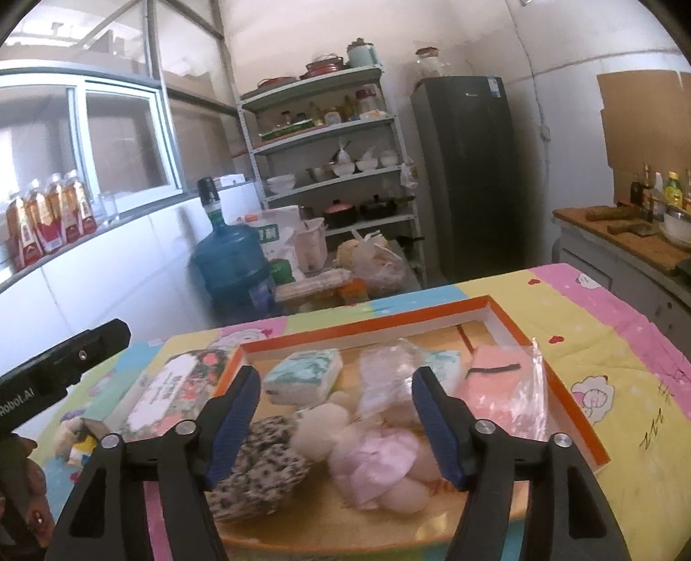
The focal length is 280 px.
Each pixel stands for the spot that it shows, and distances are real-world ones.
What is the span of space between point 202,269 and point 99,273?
441mm

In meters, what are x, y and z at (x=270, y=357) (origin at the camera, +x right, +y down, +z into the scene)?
(-0.088, 0.090, 0.314)

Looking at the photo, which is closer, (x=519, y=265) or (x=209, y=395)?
(x=209, y=395)

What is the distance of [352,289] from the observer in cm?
94.3

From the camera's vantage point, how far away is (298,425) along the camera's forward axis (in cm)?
17.2

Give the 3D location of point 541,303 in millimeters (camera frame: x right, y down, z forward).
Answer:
(250, 26, 296)

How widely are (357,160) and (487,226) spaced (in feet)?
3.220

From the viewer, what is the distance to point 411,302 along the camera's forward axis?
0.382 m

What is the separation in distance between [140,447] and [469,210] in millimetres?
1836

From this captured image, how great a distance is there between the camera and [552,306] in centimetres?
28.4

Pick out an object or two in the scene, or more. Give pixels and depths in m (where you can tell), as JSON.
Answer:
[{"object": "pink-skirted plush toy", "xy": [372, 459], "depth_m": 0.142}, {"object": "tissue pack", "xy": [306, 377], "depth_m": 0.214}, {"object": "tabletop", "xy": [641, 364]}, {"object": "orange-rimmed tray", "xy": [573, 414]}, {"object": "leopard-print cloth", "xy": [258, 469], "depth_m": 0.140}]

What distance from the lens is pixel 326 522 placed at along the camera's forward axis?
0.437 ft

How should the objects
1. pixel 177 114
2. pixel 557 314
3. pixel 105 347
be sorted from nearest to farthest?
1. pixel 105 347
2. pixel 557 314
3. pixel 177 114

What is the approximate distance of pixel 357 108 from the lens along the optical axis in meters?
1.808

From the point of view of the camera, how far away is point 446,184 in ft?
5.182

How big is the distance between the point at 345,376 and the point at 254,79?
238.0 centimetres

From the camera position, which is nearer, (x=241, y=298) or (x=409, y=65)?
(x=241, y=298)

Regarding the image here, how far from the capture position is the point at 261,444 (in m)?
0.165
